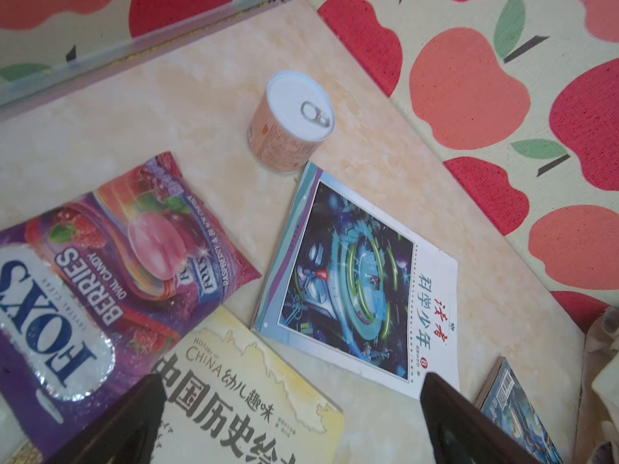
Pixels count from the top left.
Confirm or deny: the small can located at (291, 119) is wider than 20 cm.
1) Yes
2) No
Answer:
2
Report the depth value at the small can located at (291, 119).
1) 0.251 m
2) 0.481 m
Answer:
1
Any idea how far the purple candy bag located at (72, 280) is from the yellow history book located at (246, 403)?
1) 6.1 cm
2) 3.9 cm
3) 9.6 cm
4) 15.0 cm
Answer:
4
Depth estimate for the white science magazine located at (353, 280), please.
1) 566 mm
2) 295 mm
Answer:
2
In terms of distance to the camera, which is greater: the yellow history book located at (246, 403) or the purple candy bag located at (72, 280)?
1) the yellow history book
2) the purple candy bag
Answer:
1
